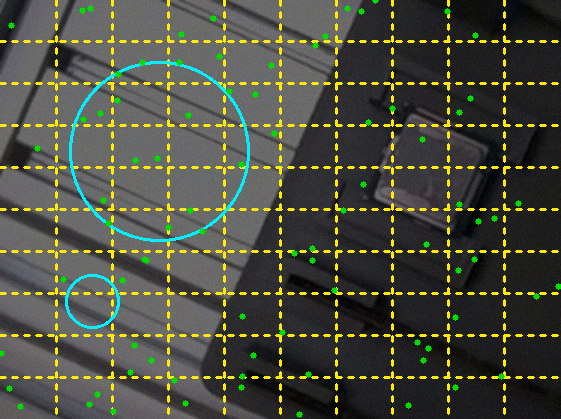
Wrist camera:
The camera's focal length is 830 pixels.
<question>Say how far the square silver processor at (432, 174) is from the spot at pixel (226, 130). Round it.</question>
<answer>3 inches</answer>
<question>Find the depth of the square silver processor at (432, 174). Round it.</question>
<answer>11 inches</answer>
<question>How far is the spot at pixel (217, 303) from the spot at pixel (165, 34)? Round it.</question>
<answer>4 inches</answer>
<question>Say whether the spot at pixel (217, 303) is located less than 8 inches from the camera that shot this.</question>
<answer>no</answer>
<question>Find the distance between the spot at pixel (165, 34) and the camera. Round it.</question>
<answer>13 inches</answer>
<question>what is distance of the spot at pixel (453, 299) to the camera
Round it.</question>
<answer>11 inches</answer>
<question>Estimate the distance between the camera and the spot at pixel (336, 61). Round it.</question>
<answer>12 inches</answer>
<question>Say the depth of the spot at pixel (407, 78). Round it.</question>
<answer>11 inches</answer>
